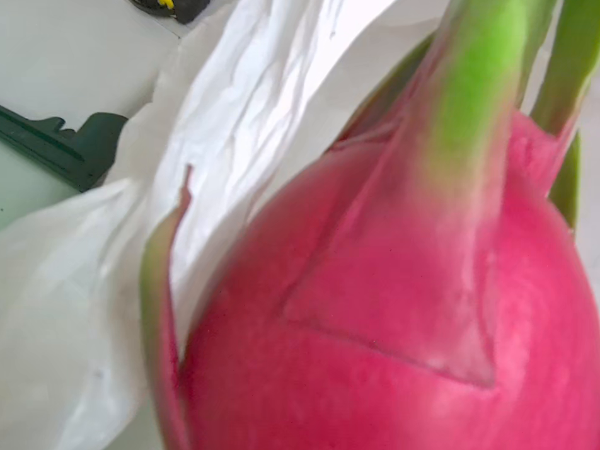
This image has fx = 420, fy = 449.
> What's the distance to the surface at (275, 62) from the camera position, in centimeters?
11.0cm
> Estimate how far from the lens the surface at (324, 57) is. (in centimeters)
11.5cm
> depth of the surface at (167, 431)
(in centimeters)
6.4cm
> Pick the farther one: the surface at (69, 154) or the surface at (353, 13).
the surface at (69, 154)
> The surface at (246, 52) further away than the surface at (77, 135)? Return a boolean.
false
